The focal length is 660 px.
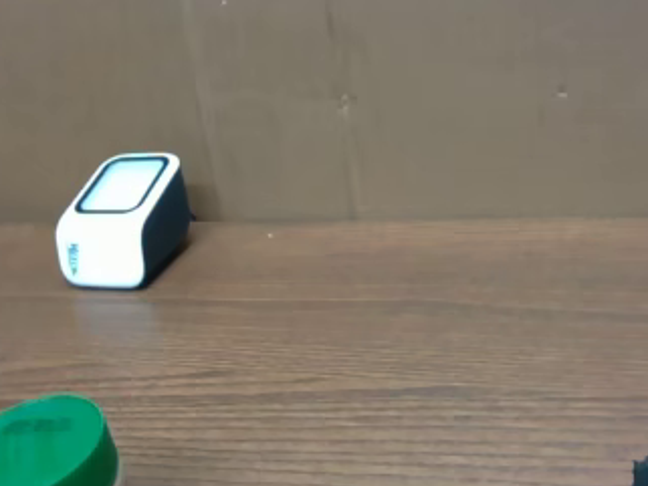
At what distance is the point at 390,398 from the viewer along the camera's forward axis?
403 mm

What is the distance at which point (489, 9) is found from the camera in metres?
0.546

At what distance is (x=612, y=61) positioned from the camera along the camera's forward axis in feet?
1.764

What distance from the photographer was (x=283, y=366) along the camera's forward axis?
0.448m

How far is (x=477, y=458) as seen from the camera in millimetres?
349

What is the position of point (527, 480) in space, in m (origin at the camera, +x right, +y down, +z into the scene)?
(0.103, 0.120, 0.330)

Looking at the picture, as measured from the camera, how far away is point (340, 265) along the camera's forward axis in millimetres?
574

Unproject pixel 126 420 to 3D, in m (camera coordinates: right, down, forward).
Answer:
(-0.126, 0.113, 0.415)

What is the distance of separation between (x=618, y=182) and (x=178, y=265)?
1.331ft

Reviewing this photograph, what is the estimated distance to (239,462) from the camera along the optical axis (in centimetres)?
36.8

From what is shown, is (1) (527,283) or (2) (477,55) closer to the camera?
(1) (527,283)

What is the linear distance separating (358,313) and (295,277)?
88mm

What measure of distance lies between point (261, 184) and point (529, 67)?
0.929 ft

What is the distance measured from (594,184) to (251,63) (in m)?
0.335

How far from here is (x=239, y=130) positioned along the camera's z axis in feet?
2.160

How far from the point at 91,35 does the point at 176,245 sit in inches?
9.18

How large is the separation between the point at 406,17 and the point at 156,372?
36.0 cm

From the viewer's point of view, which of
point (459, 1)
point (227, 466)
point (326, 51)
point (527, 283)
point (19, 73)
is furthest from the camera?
point (19, 73)

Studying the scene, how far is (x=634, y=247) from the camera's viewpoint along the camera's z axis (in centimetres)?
53.6

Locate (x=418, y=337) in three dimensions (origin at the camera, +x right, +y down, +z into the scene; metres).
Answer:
(0.066, 0.066, 0.458)

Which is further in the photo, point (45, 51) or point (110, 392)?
point (45, 51)

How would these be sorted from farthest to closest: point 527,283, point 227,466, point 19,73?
1. point 19,73
2. point 527,283
3. point 227,466

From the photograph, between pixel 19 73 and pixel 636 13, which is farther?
pixel 19 73
